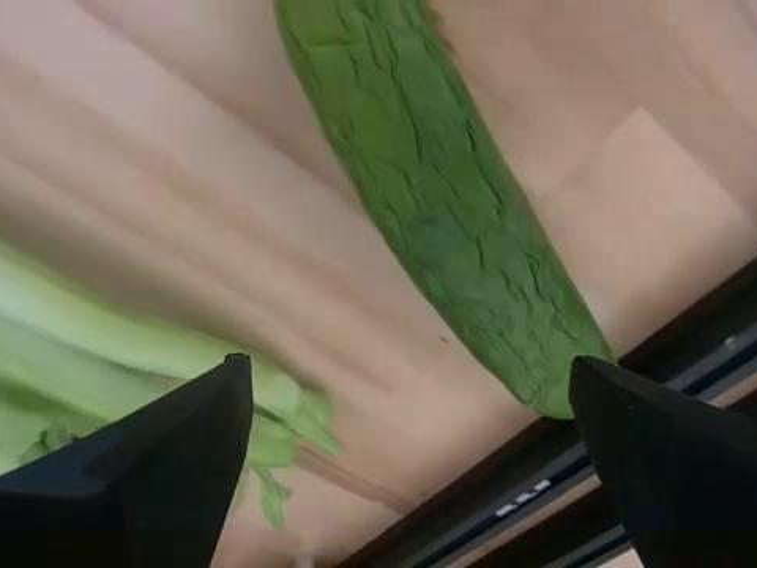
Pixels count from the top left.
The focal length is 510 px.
Quick one: depth of the cucumber seen at (454, 188)?
Close to 12.1 centimeters.
The distance from the gripper fingertips to the black rail seen at (754, 330) is what?
The black rail seen at (754, 330) is 12.4 centimeters away.
Sideways adjustment for the cucumber seen at (454, 188)?
For the cucumber seen at (454, 188): 0.9 centimeters right.
